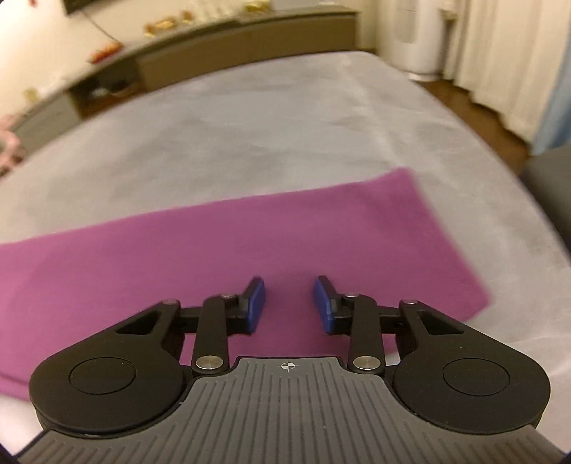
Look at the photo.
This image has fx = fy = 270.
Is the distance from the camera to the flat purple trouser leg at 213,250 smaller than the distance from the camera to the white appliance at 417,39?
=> yes
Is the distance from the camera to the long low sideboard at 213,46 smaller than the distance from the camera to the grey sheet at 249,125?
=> no
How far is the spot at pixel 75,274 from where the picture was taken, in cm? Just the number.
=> 19.5
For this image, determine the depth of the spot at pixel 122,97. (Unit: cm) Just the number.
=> 112.3
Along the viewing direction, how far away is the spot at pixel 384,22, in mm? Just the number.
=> 1131
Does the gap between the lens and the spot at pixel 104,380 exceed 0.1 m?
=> no
